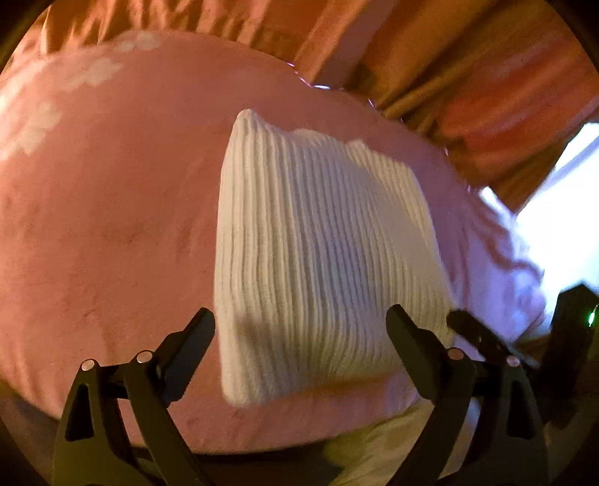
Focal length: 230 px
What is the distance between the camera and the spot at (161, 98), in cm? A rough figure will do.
about 22 centimeters
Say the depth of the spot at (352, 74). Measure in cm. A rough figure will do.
about 40 centimeters
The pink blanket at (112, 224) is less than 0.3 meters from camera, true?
yes
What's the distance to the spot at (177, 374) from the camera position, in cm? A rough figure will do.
about 7 centimeters
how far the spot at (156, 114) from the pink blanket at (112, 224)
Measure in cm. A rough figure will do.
about 16 centimeters
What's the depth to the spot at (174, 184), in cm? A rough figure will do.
about 19 centimeters
